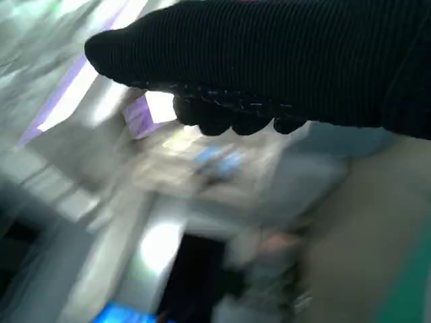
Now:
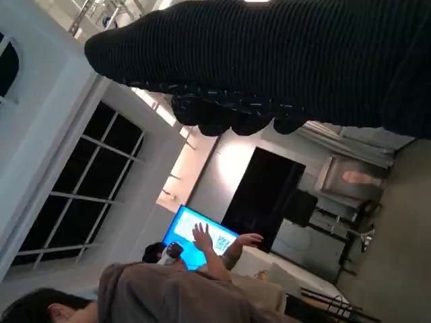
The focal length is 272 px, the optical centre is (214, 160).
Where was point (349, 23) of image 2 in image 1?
on the gripper
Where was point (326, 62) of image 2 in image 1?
on the gripper
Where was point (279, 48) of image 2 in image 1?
on the gripper
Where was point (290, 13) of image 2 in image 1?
on the gripper
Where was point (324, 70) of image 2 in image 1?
on the gripper
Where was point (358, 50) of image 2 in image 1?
on the gripper
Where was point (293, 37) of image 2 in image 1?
on the gripper
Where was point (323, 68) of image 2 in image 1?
on the gripper
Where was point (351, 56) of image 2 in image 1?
on the gripper
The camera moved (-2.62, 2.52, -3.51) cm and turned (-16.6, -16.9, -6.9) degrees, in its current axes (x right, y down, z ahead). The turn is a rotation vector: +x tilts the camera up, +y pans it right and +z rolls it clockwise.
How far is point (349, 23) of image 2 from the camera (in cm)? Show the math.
Same point in image 1: it moves with the camera, so can't triangulate
Estimated depth ≈ 5.9 cm
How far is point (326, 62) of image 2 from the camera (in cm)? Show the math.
Same point in image 1: it moves with the camera, so can't triangulate
Estimated depth ≈ 6.2 cm
